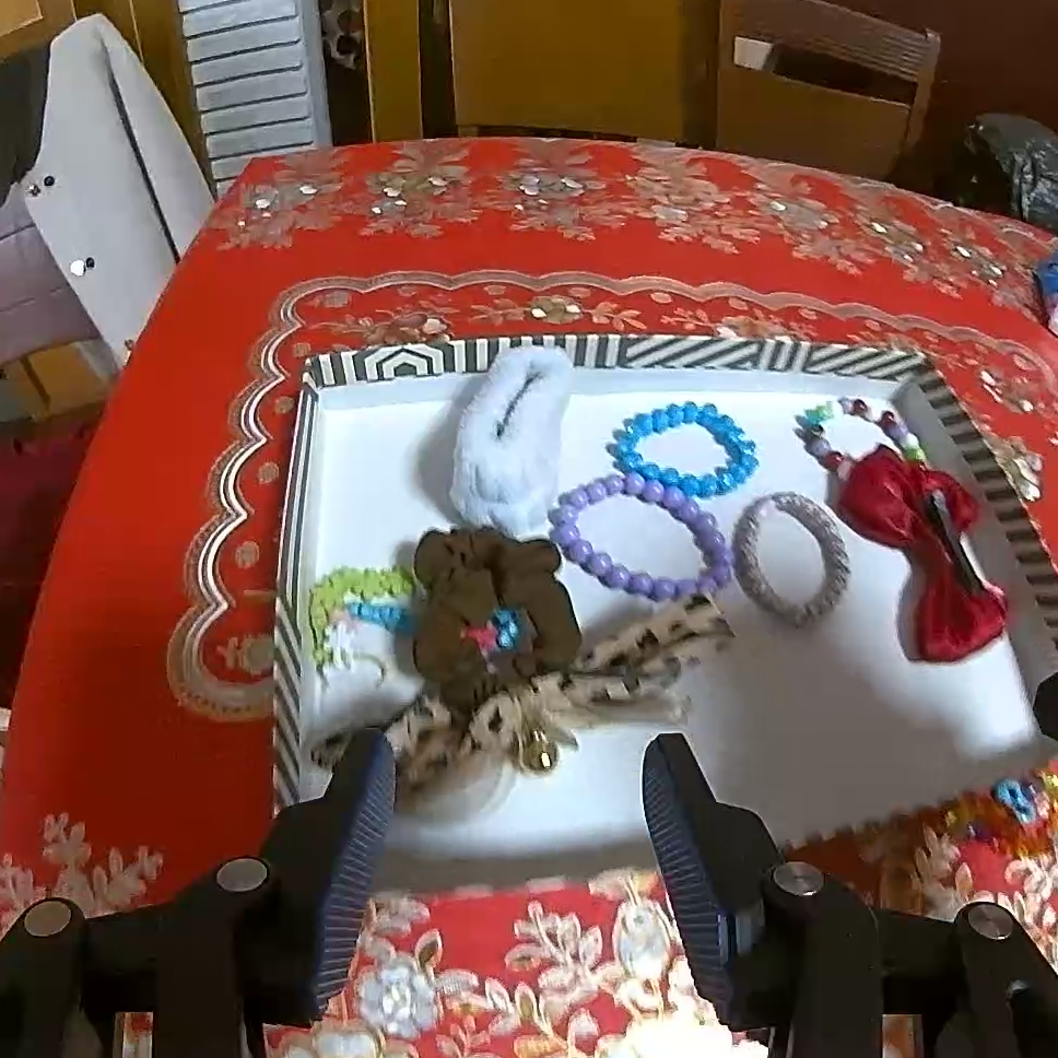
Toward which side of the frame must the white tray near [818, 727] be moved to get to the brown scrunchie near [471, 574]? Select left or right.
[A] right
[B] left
B
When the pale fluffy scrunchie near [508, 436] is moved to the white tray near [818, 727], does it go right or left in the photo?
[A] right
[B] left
A
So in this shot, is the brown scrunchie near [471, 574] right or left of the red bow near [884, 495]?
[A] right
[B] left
B
